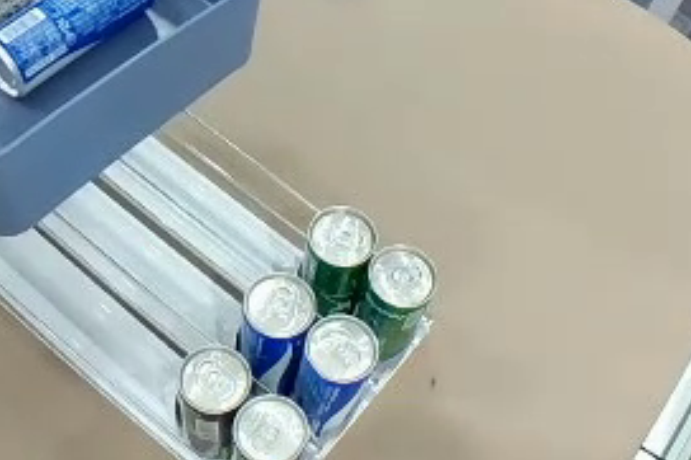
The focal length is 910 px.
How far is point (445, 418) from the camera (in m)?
0.768
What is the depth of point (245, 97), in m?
0.909
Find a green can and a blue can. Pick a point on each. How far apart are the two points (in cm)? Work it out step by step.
Green can: at (400, 283), depth ≈ 66.4 cm
Blue can: at (95, 3), depth ≈ 63.5 cm
Difference in the image plane ≈ 30.0 cm
Depth difference = 66.4 − 63.5 = 2.9 cm
Total distance = √(difference in the image plane² + depth difference²) = √(30.0² + 2.9²) = 30.1 cm
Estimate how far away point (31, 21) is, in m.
0.612
